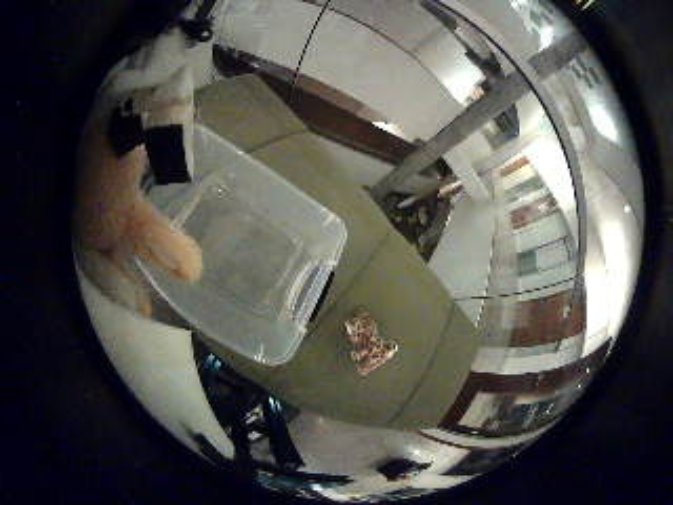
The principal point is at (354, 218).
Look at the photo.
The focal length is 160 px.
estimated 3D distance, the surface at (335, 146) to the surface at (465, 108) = 12.5 feet.
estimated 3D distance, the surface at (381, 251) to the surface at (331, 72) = 12.3 feet.
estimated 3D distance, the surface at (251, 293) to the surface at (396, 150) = 17.9 feet.
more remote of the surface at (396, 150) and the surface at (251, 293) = The surface at (396, 150).
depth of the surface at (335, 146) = 14.4 feet.
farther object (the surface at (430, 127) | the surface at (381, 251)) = The surface at (430, 127).
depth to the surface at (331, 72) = 8.4 feet.
